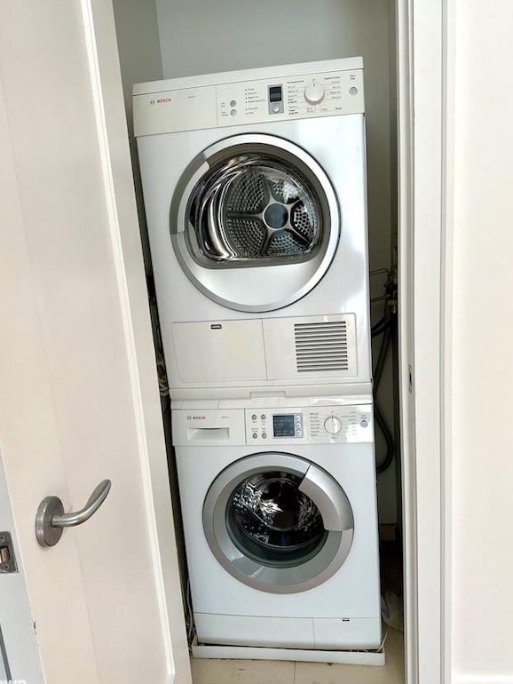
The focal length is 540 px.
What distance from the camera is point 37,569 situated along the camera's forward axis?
2.44 feet

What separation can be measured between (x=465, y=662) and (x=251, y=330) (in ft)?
3.50

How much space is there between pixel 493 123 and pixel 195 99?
75 centimetres

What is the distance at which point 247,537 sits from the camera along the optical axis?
1.75 meters

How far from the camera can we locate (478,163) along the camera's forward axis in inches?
46.1

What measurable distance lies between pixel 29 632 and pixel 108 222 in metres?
0.74

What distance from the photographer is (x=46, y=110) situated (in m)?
0.86

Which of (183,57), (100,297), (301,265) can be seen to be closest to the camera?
(100,297)

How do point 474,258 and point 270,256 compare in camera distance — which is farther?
point 270,256

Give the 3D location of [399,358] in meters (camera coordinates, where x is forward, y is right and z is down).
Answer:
(1.37, 0.37, 0.04)

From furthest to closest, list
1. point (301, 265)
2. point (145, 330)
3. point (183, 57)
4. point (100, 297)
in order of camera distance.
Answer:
point (183, 57), point (301, 265), point (145, 330), point (100, 297)

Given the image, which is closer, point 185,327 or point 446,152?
point 446,152

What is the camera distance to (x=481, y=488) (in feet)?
4.33

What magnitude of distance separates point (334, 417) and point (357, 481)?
20 cm

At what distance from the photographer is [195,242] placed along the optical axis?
157 centimetres

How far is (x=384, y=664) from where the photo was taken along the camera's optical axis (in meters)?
1.66

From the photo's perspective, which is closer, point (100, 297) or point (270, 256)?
point (100, 297)

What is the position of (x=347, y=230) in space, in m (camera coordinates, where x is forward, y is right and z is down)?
(1.44, 0.24, -0.30)

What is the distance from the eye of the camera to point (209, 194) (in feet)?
5.10

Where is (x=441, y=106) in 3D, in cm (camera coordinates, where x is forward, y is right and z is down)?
(113, 39, -50)

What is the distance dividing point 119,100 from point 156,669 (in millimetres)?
1292

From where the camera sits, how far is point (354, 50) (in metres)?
1.95

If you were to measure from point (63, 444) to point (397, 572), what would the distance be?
1622 mm
